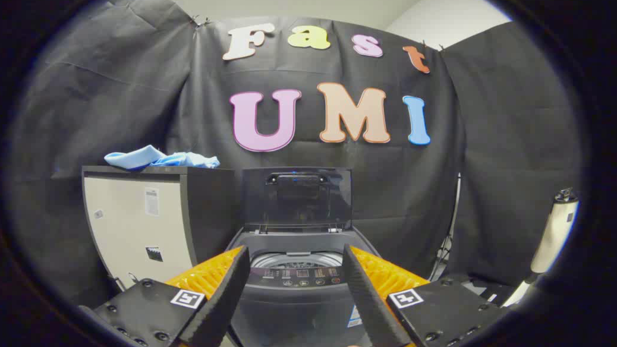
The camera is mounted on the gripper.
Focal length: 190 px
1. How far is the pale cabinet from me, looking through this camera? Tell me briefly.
The camera sees the pale cabinet at a depth of 10.1 inches.
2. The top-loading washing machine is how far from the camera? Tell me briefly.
The top-loading washing machine is at a depth of 11.6 inches.
